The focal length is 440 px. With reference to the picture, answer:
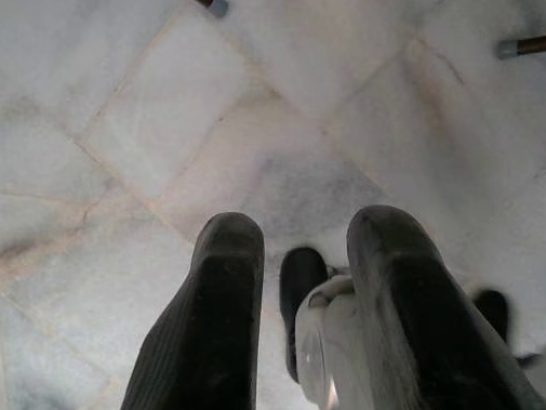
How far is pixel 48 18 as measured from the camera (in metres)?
0.66

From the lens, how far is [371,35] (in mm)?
656

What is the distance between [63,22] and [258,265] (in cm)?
69.4

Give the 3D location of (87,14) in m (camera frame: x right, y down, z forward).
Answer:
(-0.277, -0.283, 0.662)

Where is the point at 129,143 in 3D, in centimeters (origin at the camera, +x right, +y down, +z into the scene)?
(-21.3, -9.1, 65.8)

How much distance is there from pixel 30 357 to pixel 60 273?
0.439 ft

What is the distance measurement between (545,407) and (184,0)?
0.70 m

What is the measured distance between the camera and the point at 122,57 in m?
0.66

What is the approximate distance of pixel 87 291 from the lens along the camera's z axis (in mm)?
656

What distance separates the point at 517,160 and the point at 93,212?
634 millimetres

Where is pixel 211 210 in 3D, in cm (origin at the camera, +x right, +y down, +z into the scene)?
(-9.1, 0.8, 65.4)

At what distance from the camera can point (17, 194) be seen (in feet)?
2.16

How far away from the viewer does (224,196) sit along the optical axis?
65.5 centimetres

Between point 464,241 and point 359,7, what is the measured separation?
1.248ft

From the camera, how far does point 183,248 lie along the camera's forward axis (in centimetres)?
65.6

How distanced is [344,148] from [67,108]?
1.361ft

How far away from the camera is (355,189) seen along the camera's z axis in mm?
653

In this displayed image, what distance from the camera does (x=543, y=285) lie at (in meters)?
0.65
